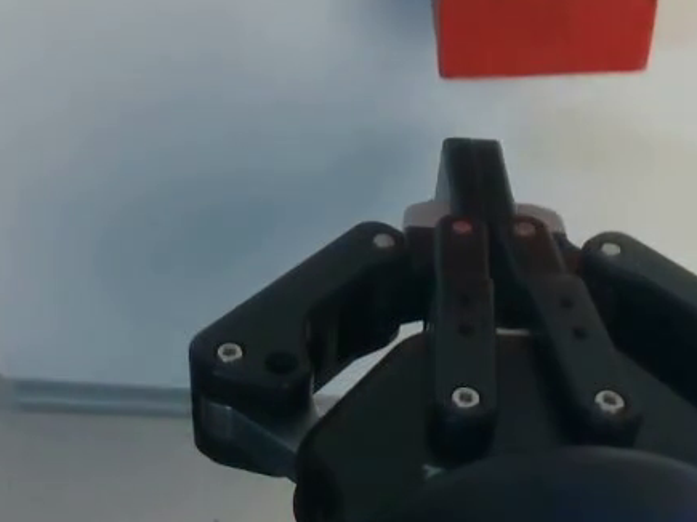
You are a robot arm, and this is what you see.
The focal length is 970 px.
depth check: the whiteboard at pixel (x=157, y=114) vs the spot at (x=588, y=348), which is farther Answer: whiteboard at pixel (x=157, y=114)
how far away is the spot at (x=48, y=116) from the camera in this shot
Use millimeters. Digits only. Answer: 306
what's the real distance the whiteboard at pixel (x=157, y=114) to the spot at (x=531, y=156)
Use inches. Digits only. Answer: 4.6
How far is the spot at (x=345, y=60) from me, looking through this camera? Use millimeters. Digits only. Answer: 292
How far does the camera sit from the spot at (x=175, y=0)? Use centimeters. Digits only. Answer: 28.2
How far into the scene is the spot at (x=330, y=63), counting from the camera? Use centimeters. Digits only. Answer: 29.3
